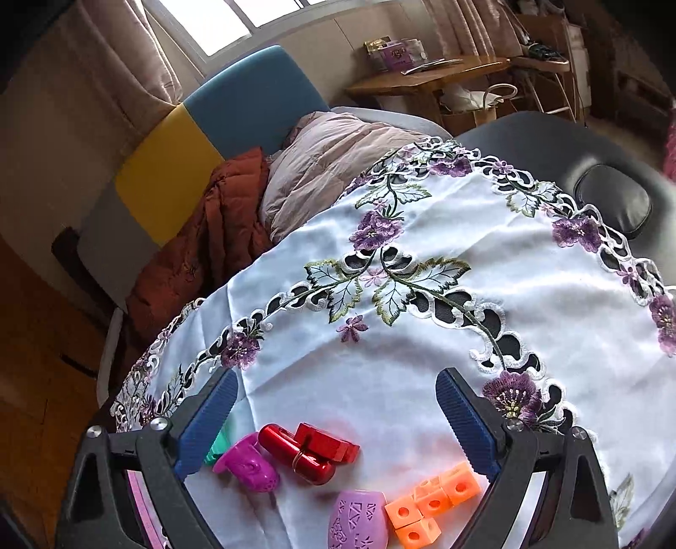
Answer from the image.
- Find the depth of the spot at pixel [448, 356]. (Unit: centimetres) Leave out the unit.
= 18.2
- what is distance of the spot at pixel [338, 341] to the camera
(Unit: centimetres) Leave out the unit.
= 23.5
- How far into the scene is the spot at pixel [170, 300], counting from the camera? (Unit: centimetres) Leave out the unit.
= 54.0
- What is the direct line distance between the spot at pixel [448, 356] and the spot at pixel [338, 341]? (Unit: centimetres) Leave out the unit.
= 10.0
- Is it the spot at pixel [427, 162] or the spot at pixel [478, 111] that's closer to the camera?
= spot at pixel [427, 162]
